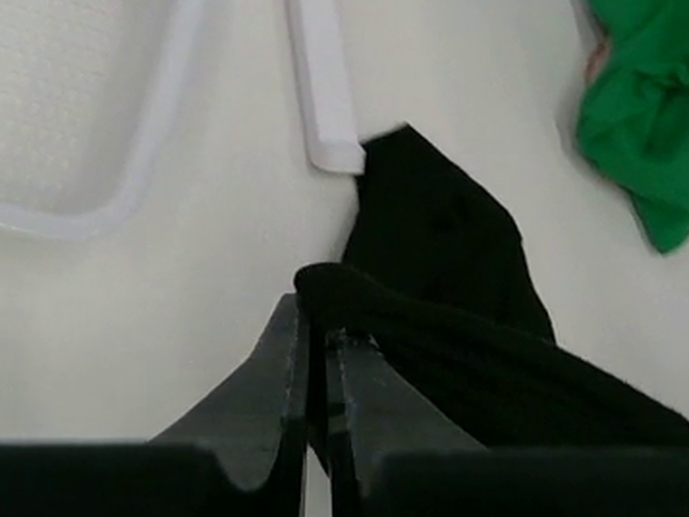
From where this photo was taken, how far away is the surface at column 460, row 211?
(A) 19.8 inches
(B) 28.8 inches
=> (A)
How far from the surface at column 603, row 334 is the surface at column 460, row 211?
(A) 5.5 inches
(B) 8.9 inches
=> (A)
camera distance: the surface at column 298, row 309 less than the surface at column 620, row 99?
(A) No
(B) Yes
=> (B)
How much is the distance from the surface at column 531, row 263 to the surface at column 385, row 384?
(A) 17.9 inches
(B) 30.6 inches
(C) 10.5 inches
=> (A)
